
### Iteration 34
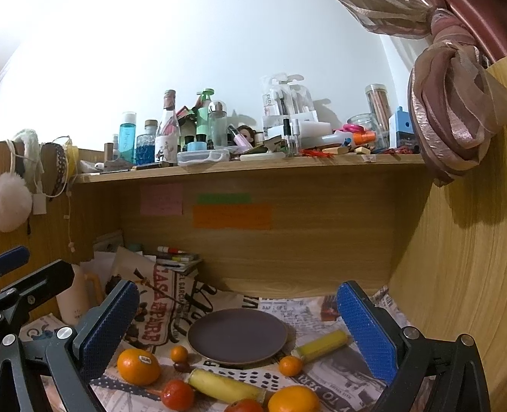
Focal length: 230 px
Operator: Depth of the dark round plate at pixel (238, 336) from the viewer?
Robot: 415 mm.

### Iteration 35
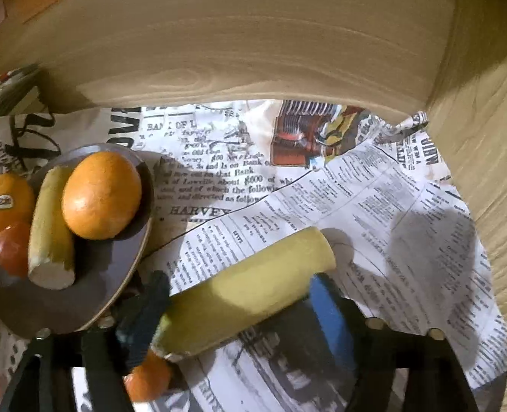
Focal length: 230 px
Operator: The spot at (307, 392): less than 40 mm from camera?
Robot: Nope.
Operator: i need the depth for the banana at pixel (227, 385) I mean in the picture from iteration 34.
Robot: 237 mm.
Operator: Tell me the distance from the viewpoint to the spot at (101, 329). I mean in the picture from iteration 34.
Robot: 62 mm.
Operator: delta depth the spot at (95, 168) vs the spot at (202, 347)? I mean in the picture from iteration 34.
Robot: 85 mm.
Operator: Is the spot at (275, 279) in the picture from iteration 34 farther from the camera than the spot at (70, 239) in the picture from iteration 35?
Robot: Yep.
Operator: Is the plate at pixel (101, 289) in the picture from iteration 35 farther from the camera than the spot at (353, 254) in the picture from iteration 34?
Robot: Nope.
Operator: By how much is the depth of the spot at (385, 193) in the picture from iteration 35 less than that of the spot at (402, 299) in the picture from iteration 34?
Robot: 201 mm.
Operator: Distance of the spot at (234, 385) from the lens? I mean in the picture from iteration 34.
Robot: 237 mm.
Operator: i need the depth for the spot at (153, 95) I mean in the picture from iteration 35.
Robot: 239 mm.
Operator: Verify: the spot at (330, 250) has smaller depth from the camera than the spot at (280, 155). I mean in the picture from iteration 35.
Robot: Yep.
